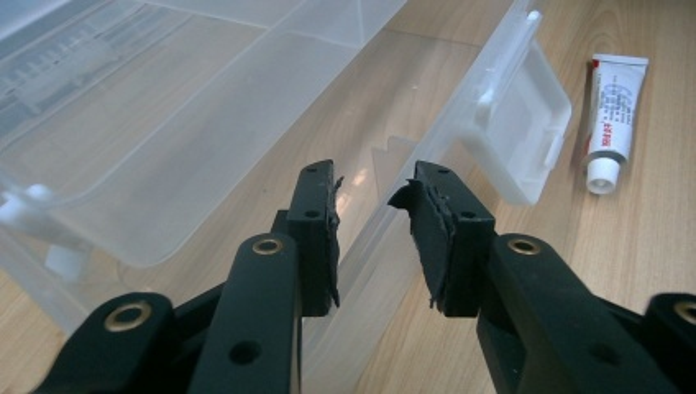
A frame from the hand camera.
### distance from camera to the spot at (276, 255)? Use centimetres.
7.3 centimetres

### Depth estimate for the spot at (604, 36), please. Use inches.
11.5 inches

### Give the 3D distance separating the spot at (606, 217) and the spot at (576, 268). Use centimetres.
3.9 centimetres

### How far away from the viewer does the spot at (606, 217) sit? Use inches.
7.8 inches

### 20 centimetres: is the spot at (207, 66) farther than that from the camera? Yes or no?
yes

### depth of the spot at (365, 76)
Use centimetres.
30.6 centimetres

